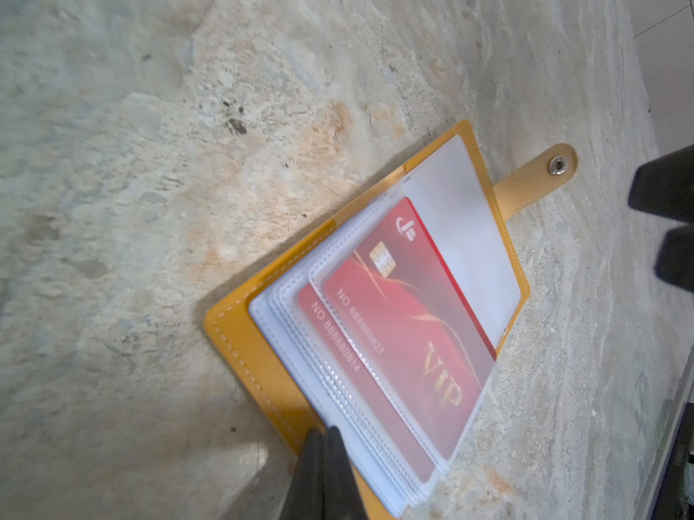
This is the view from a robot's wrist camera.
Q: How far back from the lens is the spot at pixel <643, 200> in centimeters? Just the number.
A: 11.6
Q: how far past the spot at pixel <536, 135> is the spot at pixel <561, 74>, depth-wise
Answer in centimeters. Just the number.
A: 4.3
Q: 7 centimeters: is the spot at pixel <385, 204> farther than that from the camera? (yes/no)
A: yes
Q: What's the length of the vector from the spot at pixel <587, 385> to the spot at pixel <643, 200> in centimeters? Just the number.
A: 17.4
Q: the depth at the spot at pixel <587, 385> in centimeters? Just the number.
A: 23.1
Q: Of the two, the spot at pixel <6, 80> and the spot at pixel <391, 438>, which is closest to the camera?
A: spot at pixel <6, 80>
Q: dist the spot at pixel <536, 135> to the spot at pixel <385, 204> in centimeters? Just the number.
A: 18.3
